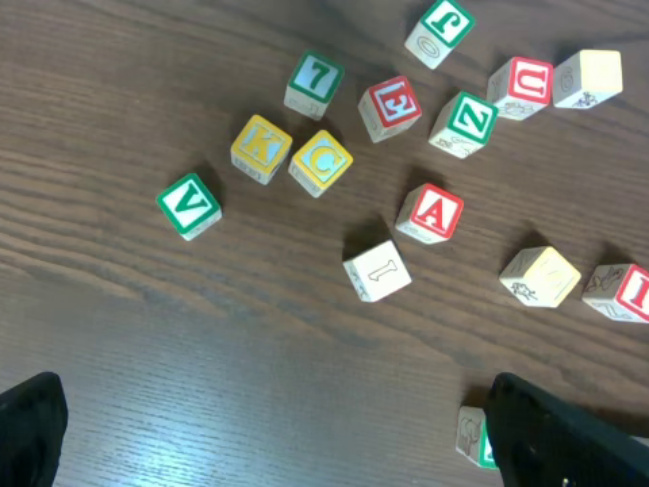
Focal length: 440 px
Looking at the image, is the wooden cube at (541, 277) situated on the gripper's left or right?
right

Where does the yellow cube at (321, 161) sit, left or right, with respect to the gripper?
right

